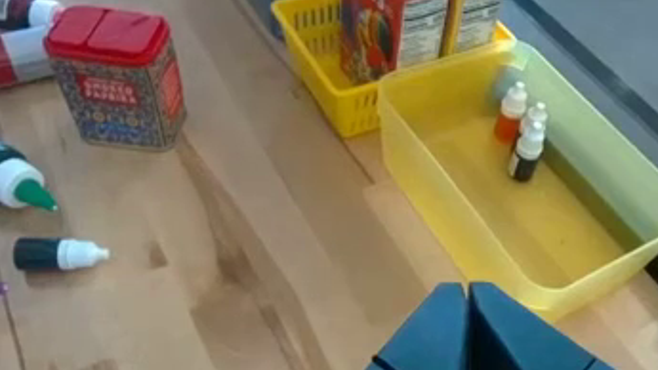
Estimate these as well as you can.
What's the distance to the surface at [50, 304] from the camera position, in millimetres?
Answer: 370 mm
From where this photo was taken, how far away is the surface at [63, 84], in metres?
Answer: 0.414 m
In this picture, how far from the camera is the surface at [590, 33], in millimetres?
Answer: 1960 mm
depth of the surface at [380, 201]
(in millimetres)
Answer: 421 mm
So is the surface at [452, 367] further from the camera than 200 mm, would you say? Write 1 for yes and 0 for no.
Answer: 0
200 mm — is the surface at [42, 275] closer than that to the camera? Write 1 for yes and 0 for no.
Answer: 0
